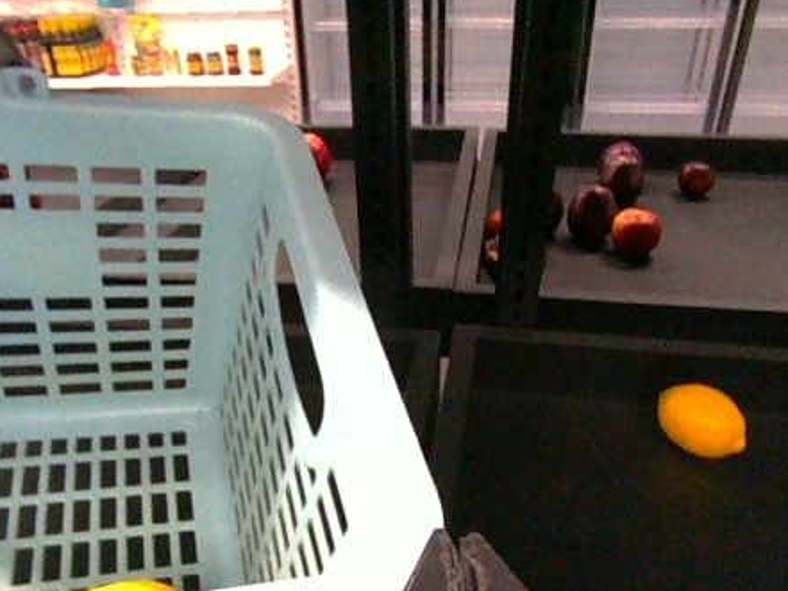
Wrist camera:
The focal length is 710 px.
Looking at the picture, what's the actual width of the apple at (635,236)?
roughly 7.2 cm
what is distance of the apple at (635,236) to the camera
The depth is 109.2 cm.
